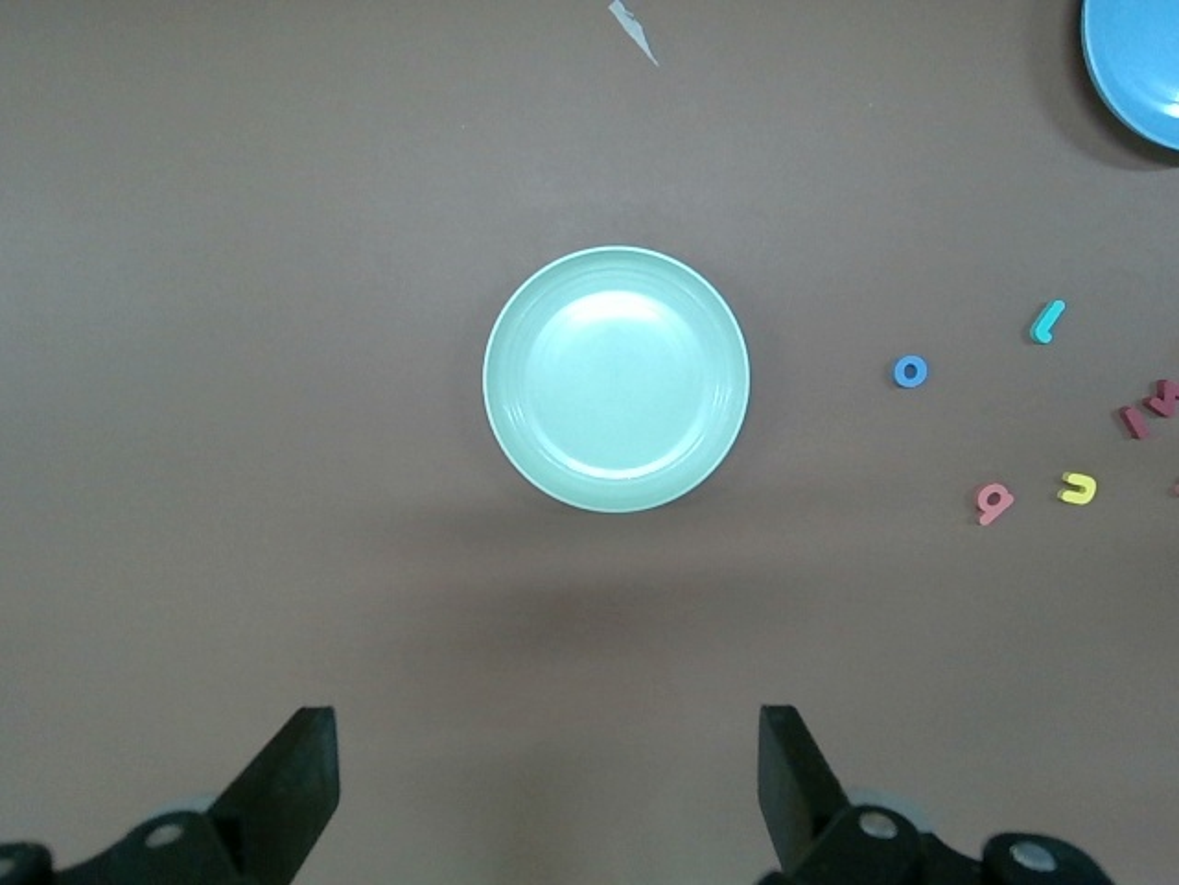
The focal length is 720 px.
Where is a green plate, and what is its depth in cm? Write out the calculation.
Position in the image: (616, 364)
Opposite edges: (483, 379), (748, 379)
Size in the image = 748 - 483 = 265 px
Physical size ≈ 19.7 cm
Distance from the camera = focal length · physical size / size in the image = 720 · 19.7 / 265 = 53.5 cm
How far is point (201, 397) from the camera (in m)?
0.560
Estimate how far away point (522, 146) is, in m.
0.531
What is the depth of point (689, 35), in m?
0.519
